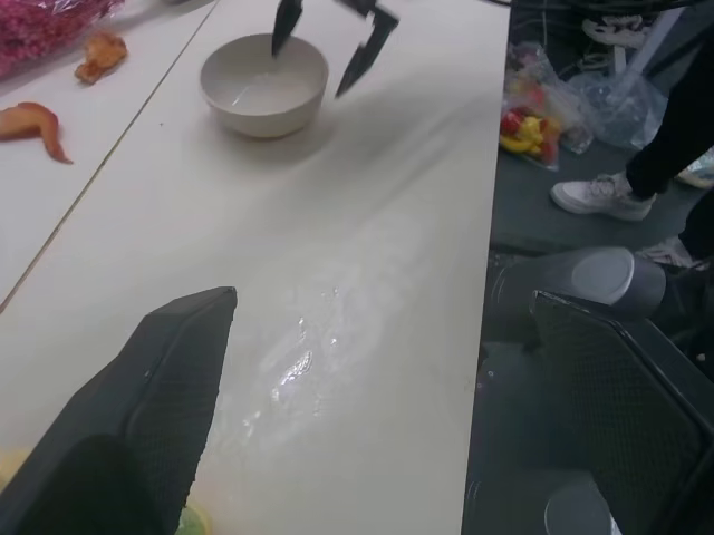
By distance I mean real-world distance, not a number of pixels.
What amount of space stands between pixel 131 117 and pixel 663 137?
3.633 feet

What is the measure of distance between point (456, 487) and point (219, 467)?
16.7 cm

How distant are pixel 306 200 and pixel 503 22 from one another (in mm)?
380

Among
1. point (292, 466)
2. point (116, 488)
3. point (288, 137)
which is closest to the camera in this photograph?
point (116, 488)

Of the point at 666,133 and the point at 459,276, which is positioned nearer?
the point at 459,276

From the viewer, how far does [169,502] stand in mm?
67

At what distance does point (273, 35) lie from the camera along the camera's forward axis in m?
0.41

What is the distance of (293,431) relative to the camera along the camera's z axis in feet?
1.05

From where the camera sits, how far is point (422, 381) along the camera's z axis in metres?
0.34

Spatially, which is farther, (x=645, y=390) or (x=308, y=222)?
(x=308, y=222)

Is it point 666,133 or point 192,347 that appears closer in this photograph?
point 192,347

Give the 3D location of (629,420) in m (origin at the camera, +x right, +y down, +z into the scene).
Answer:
(0.044, 0.024, 0.070)

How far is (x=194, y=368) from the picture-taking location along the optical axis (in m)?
0.07

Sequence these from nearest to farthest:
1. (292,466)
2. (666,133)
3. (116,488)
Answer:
(116,488)
(292,466)
(666,133)

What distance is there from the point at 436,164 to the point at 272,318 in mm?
226

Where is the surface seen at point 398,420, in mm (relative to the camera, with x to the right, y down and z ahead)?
(32, 112, 325)

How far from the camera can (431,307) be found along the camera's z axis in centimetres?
37.0

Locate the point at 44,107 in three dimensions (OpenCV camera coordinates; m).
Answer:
(-0.329, -0.173, 0.459)

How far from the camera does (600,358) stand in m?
0.08

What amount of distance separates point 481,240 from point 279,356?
20.7 cm

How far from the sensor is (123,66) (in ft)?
1.69

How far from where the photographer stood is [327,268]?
1.262ft

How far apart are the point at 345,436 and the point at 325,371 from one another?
51mm
